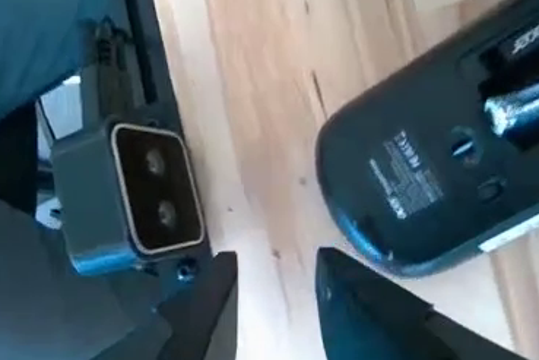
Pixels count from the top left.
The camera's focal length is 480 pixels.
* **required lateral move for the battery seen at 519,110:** right
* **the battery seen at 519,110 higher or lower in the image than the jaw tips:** higher
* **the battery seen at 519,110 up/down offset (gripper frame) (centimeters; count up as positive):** 3.4
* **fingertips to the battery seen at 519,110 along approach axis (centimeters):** 1.9
